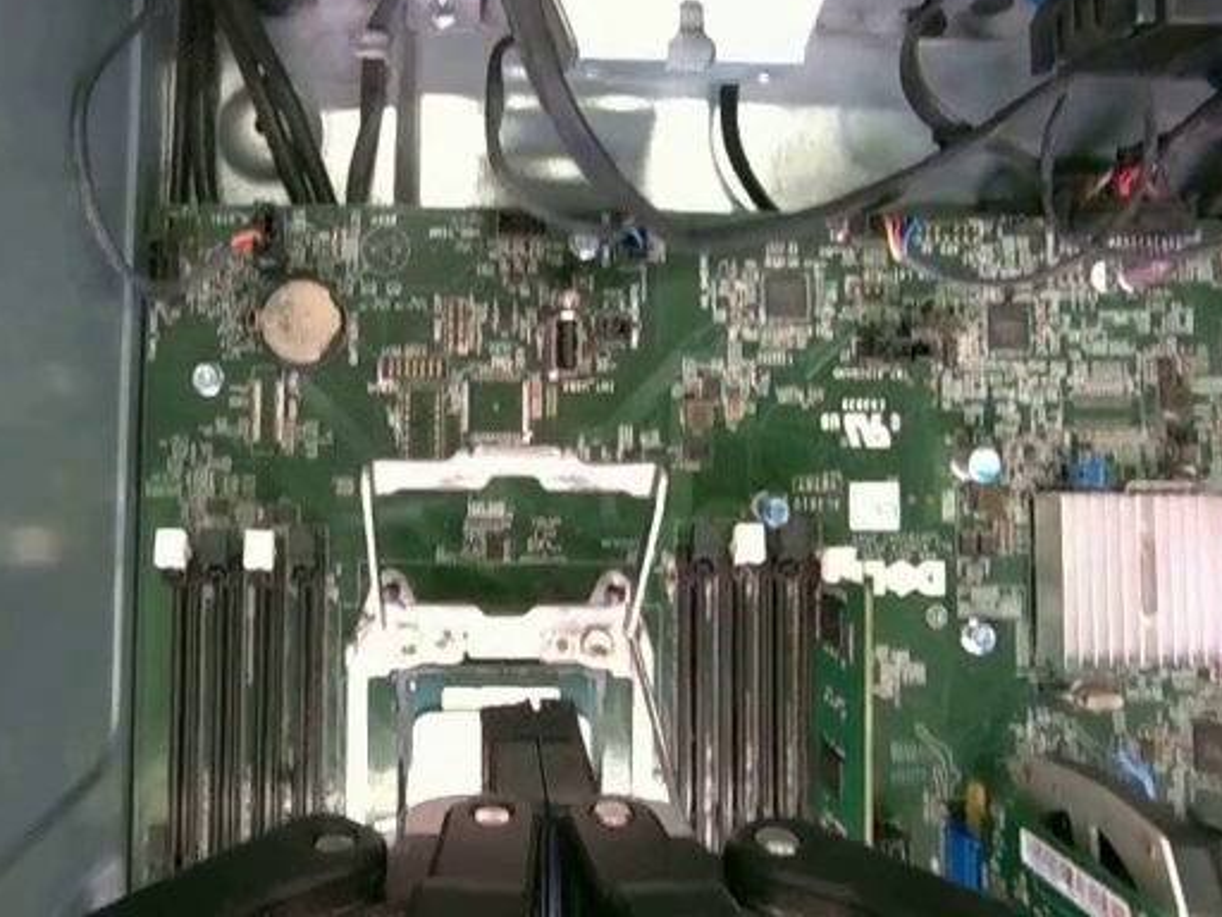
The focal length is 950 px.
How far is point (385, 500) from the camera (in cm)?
23.2
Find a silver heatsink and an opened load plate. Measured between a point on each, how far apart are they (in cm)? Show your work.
Silver heatsink: pixel (1132, 571), depth ~ 23.1 cm
Opened load plate: pixel (516, 474), depth ~ 23.2 cm
Offset across the image ~ 15.4 cm
Depth offset = 23.2 - 23.1 = 0.1 cm
Total distance = sqrt(offset across the image**2 + depth offset**2) = sqrt(15.4**2 + 0.1**2) = 15.4 cm
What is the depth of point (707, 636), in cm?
23.3
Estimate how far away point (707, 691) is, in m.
0.233
